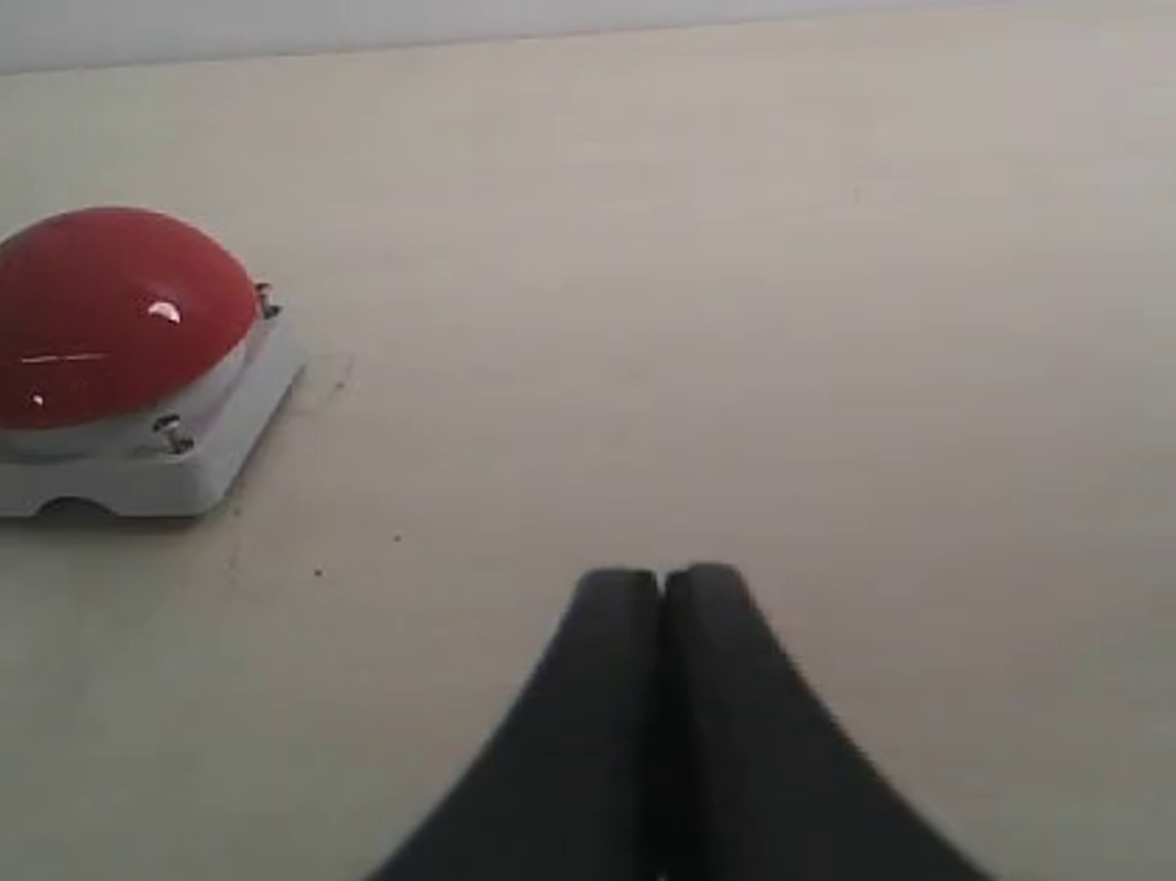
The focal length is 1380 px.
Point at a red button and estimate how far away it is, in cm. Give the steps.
Location: (99, 321)
Edges: (120, 209), (120, 514)
Apparent span = 514 - 209 = 305 px
True span ~ 9.1 cm
Distance = focal length * true span / apparent span = 1380 * 9.1 / 305 = 41.2 cm
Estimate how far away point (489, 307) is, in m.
0.49
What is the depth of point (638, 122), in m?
0.60
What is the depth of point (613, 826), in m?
0.08
